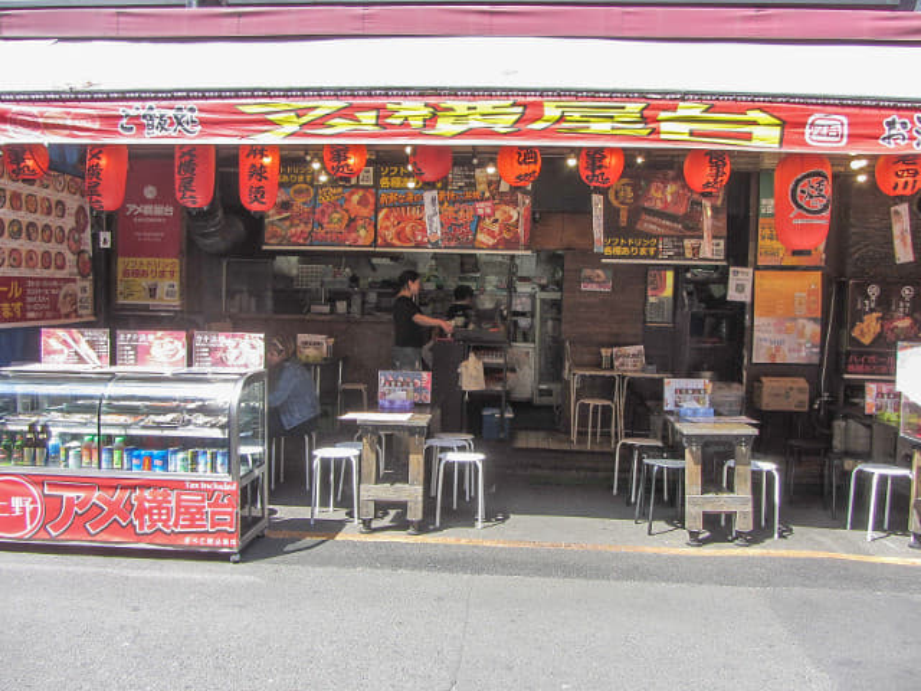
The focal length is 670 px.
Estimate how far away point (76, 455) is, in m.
5.74
